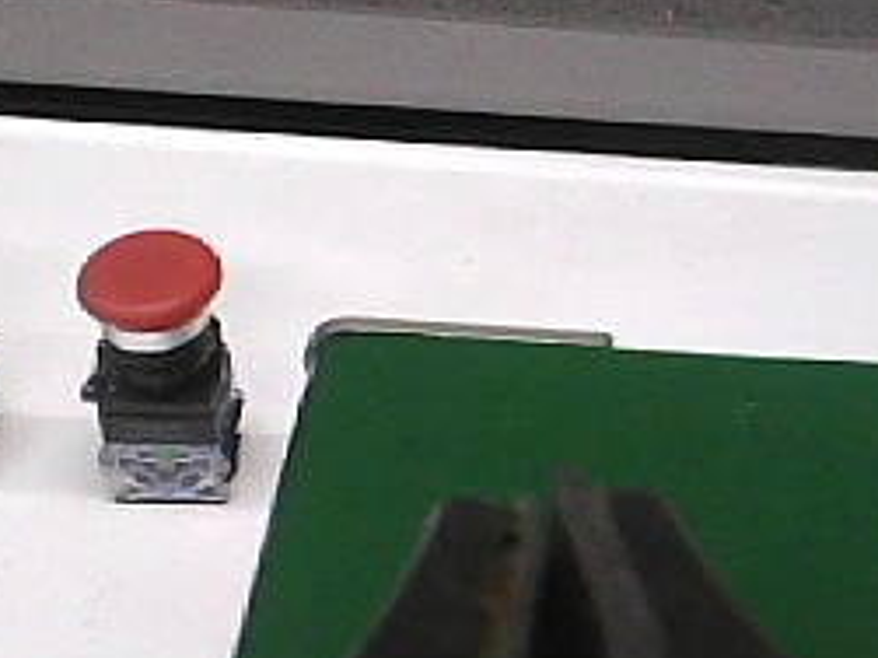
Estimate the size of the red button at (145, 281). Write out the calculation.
Actual size: about 3.8 cm
Endpoints: (78, 281), (222, 281)
Size in pixels = 222 - 78 = 144 px
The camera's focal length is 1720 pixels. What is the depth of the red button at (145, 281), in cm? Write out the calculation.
Depth = focal length * actual size / size in pixels = 1720 * 3.8 / 144 = 45.4 cm
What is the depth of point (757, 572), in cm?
39.1
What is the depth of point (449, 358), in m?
0.44
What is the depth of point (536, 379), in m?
0.44
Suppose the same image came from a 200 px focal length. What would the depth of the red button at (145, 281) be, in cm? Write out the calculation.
Depth = focal length * actual size / size in pixels = 200 * 3.8 / 144 = 5.3 cm
